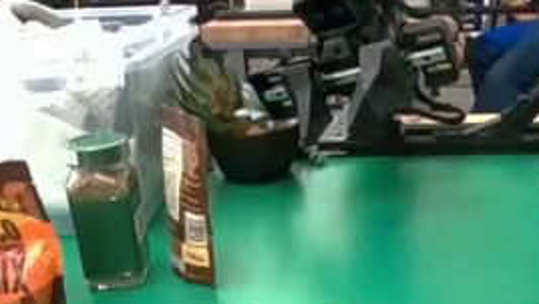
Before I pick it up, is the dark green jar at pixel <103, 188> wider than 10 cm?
No

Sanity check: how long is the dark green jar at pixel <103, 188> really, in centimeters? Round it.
11 cm

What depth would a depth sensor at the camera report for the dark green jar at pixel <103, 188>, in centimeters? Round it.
45 cm

